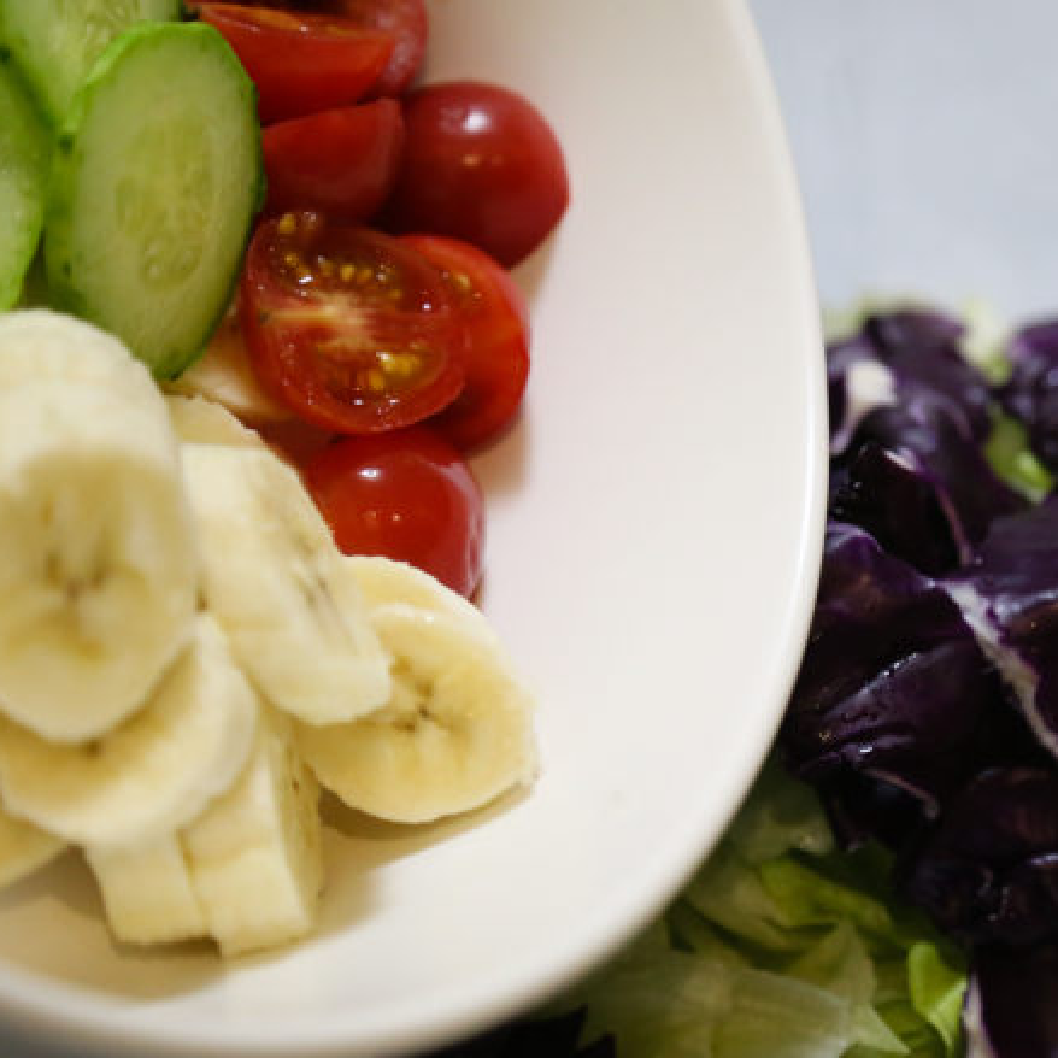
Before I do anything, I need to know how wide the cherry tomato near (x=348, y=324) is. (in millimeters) Roughly 26 millimeters
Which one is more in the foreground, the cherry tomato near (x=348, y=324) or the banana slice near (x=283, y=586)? The banana slice
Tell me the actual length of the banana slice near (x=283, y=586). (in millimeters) Roughly 34 millimeters
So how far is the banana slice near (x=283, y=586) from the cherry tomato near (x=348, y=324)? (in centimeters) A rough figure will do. Roughly 6 centimeters
